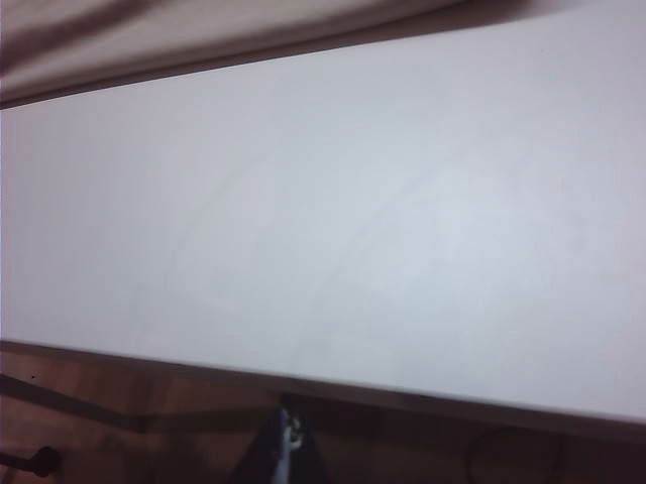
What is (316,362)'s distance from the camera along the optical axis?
0.15 metres

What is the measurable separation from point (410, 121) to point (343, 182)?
1.55 inches

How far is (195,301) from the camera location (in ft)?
0.61

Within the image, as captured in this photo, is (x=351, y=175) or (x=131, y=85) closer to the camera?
(x=351, y=175)

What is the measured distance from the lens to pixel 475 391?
13.3 cm

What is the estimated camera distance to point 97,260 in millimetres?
221

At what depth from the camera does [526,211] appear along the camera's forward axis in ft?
0.51

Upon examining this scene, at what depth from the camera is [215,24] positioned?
0.30m

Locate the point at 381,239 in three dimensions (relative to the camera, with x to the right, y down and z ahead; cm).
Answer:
(2.0, 0.0, 17.2)

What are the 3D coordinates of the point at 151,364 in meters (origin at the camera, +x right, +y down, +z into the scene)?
(-0.070, 0.049, 0.182)

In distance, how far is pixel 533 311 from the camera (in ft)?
0.46

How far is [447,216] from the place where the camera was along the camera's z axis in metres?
0.17

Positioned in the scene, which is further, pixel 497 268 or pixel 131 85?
pixel 131 85

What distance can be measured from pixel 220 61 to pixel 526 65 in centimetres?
17.7

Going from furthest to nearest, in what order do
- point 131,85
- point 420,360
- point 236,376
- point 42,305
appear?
point 131,85 > point 42,305 > point 236,376 > point 420,360

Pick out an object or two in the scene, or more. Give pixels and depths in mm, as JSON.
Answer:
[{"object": "T-shirt", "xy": [152, 39], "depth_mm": 320}]

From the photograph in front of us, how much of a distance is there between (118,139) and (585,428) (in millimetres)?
268

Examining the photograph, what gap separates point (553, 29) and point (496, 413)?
0.16 metres
